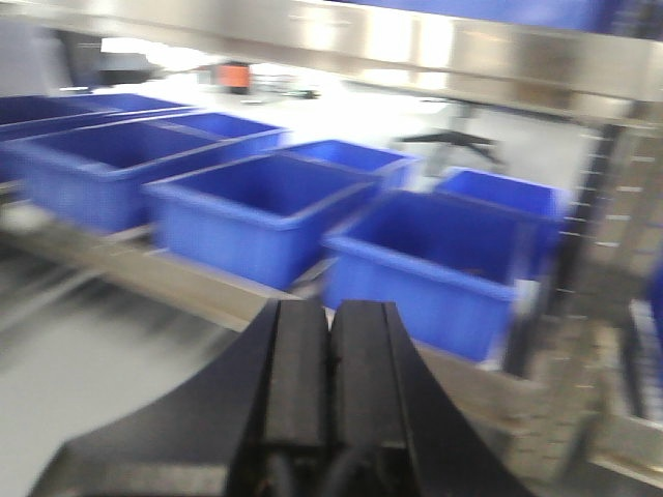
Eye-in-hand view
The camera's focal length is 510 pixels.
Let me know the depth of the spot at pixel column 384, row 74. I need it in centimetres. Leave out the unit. 77.0
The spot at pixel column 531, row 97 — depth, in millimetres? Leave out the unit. 678
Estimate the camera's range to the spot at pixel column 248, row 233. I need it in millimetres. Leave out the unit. 1083
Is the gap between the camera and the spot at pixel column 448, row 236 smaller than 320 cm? Yes
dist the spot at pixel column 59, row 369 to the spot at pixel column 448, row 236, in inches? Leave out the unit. 39.5
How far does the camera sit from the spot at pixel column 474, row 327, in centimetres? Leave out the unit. 91.8
